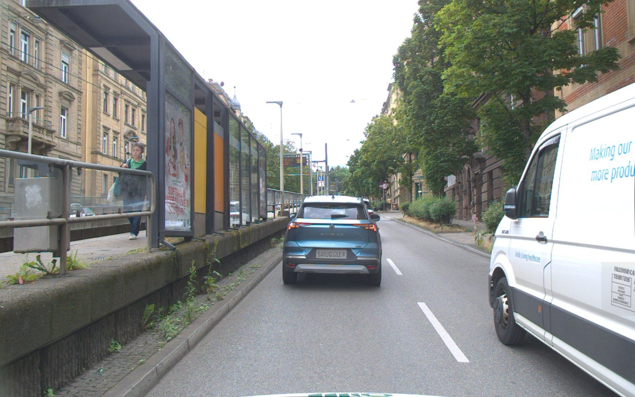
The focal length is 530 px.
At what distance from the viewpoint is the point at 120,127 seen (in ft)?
164

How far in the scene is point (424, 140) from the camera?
26225 mm

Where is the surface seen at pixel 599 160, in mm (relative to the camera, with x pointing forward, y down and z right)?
(3955, -247, 2052)

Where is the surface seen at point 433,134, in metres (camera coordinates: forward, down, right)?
(25.36, -2.75, 5.26)

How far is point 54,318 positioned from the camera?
3573 millimetres

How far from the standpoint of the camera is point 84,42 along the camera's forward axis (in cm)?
786

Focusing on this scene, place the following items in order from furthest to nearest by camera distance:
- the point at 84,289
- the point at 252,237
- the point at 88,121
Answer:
the point at 88,121
the point at 252,237
the point at 84,289

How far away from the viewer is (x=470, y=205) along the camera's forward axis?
32.9 m

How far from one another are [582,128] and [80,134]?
4374 centimetres

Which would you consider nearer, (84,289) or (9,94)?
(84,289)

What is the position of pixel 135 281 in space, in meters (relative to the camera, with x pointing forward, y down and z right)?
(4.96, 0.76, -1.74)

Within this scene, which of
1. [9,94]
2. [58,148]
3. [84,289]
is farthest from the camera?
[58,148]

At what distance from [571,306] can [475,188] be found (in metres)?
27.7

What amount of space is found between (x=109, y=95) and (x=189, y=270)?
150 feet

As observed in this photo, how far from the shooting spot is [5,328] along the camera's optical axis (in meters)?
3.09

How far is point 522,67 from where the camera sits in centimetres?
1237

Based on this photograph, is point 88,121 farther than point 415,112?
Yes

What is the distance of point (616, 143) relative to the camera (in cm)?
375

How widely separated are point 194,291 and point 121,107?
155 ft

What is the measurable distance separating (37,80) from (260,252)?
30777 mm

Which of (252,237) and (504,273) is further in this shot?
(252,237)

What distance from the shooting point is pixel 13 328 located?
10.3 ft

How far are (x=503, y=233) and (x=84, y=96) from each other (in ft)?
152
